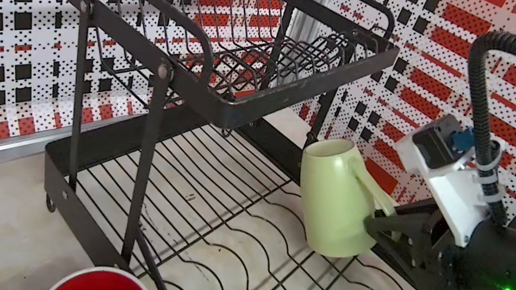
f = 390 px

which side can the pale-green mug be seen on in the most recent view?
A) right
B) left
A

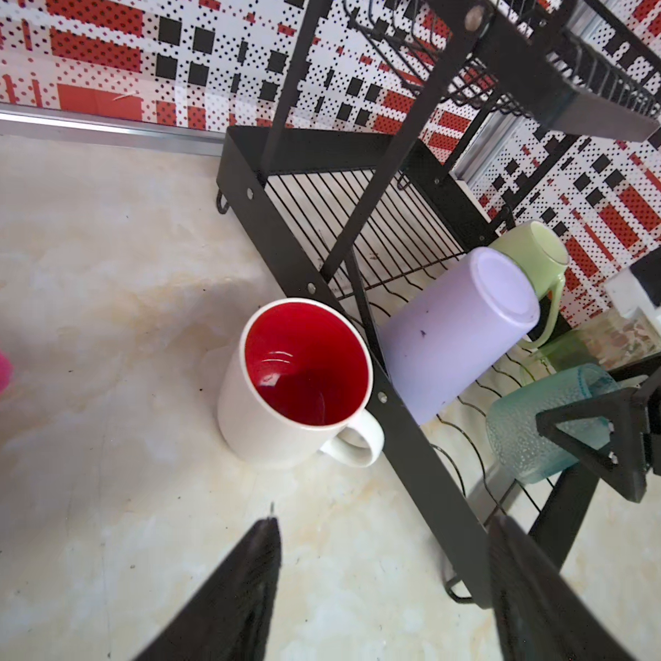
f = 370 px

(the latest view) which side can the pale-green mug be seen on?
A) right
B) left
A

